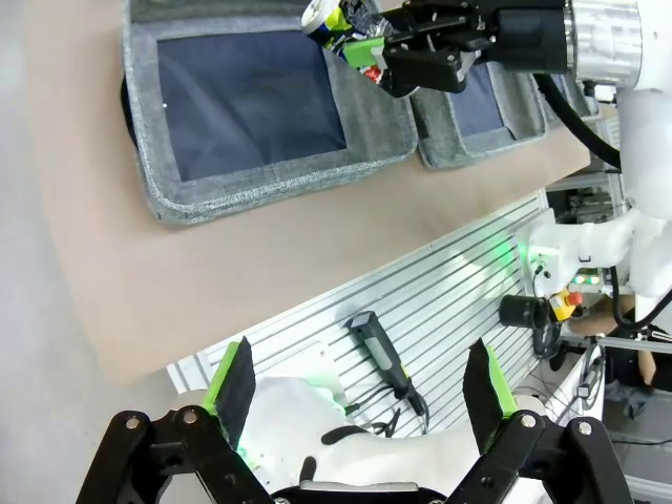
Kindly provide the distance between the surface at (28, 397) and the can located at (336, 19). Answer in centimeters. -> 115.8 centimeters
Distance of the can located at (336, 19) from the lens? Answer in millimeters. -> About 274 millimeters.
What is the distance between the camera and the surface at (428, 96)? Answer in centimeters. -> It's about 47.2 centimeters away.
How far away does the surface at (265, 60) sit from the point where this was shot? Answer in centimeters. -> 41.2 centimeters.
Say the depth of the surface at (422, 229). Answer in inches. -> It's 23.3 inches away.
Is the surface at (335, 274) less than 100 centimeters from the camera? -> Yes.
